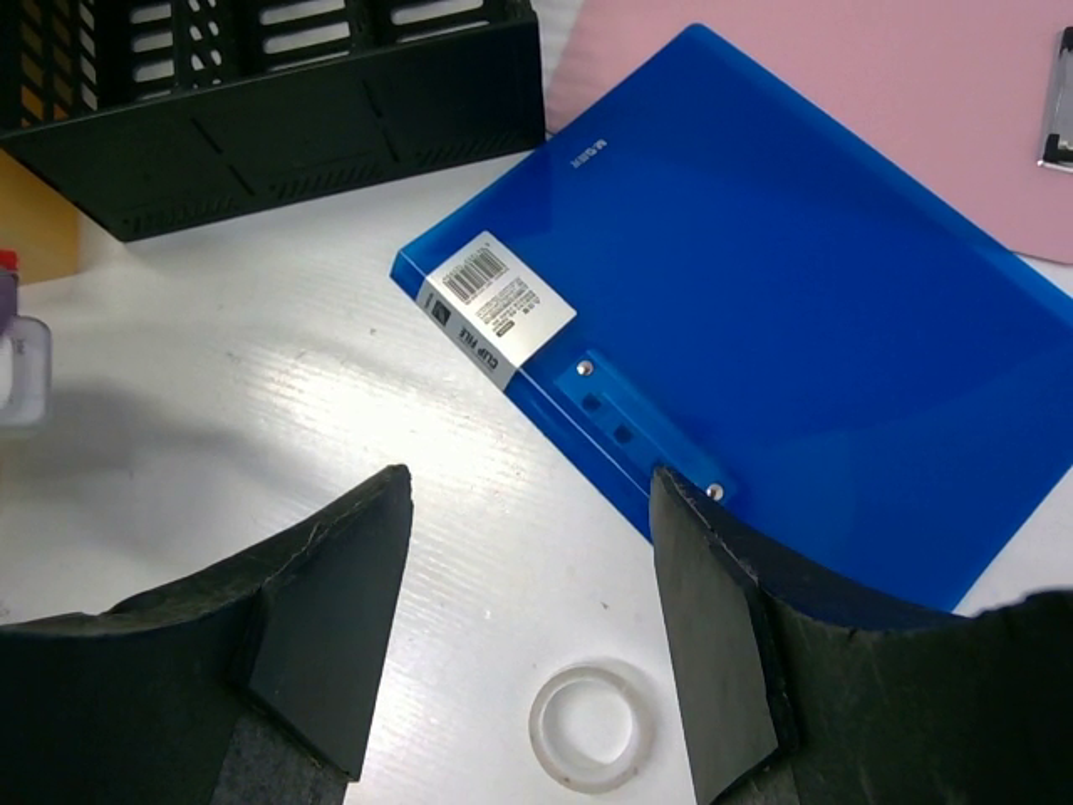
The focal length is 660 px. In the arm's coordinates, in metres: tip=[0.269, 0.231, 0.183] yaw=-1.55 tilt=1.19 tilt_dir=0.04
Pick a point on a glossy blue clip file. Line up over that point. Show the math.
Glossy blue clip file: at (795, 334)
Going straight down, the gripper lands at: (562, 549)
Error right in the picture ~ 0.120 m
Error up in the picture ~ 0.107 m
Picture right, in the arm's axes = (cos(yaw), sin(yaw)) = (cos(-1.55), sin(-1.55)) = (0.021, -1.000)
Picture up, in the arm's axes = (-sin(yaw), cos(yaw)) = (1.000, 0.021)
Move = error right * picture right + error up * picture up = 0.120 * (0.021, -1.000) + 0.107 * (1.000, 0.021) = (0.110, -0.118) m
Target = tip + move = (0.269, 0.231) + (0.110, -0.118) = (0.379, 0.113) m
Length of the move = sqrt(0.110**2 + (-0.118)**2) = 0.161 m
Lined up already (within 0.02 m)? 0.161 >= 0.02, so no
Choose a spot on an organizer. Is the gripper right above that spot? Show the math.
Organizer: at (173, 116)
Going straight down, the gripper lands at: (562, 549)
Error right in the picture ~ -0.175 m
Error up in the picture ~ 0.188 m
Picture right, in the arm's axes = (cos(yaw), sin(yaw)) = (cos(-1.55), sin(-1.55)) = (0.021, -1.000)
Picture up, in the arm's axes = (-sin(yaw), cos(yaw)) = (1.000, 0.021)
Move = error right * picture right + error up * picture up = -0.175 * (0.021, -1.000) + 0.188 * (1.000, 0.021) = (0.184, 0.179) m
Target = tip + move = (0.269, 0.231) + (0.184, 0.179) = (0.453, 0.410) m
Length of the move = sqrt(0.184**2 + 0.179**2) = 0.257 m
Lined up (within 0.02 m)? 0.257 >= 0.02, so no
